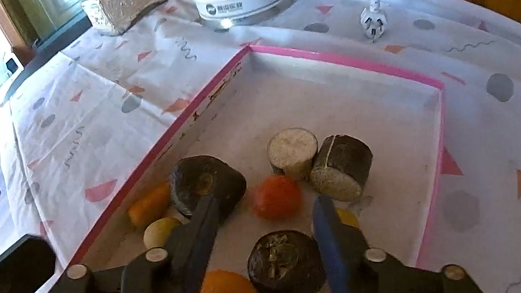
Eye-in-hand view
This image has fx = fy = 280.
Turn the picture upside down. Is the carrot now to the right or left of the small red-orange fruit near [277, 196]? Right.
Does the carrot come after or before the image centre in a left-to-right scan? Before.
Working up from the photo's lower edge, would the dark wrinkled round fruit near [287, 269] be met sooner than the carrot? Yes.
